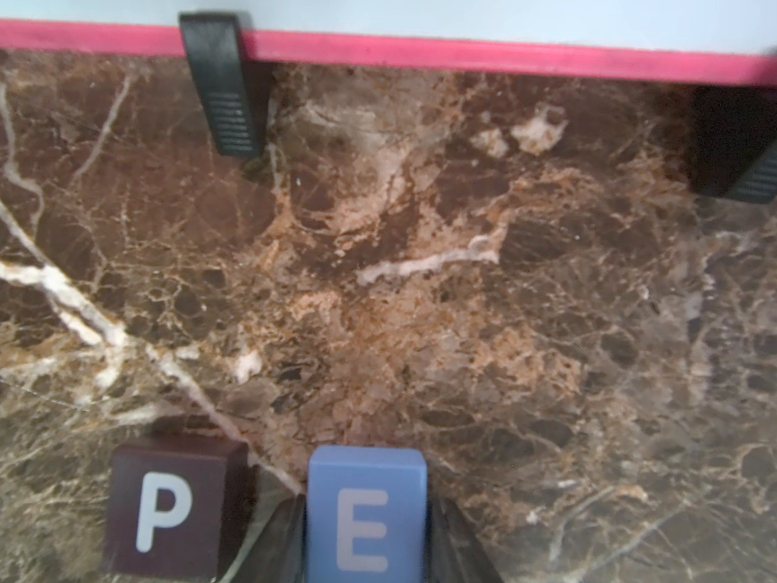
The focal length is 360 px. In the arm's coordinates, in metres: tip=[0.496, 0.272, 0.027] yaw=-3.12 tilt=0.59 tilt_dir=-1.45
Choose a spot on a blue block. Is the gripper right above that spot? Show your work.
Blue block: at (367, 485)
Where the gripper would land: (366, 511)
Error right in the image: about 0.000 m
Error up in the image: about 0.009 m
Image right, in the arm's axes = (cos(yaw), sin(yaw)) = (cos(-3.12), sin(-3.12)) = (-1.000, -0.022)
Image up, in the arm's axes = (-sin(yaw), cos(yaw)) = (0.022, -1.000)
Move = error right * image right + error up * image up = 0.000 * (-1.000, -0.022) + 0.009 * (0.022, -1.000) = (0.000, -0.009) m
New position = tip + move = (0.496, 0.272) + (0.000, -0.009) = (0.496, 0.263) m
Distance to move = sqrt(0.000^2 + (-0.009)^2) = 0.009 m
Lined up (within 0.02 m)? 0.009 < 0.02, so yes
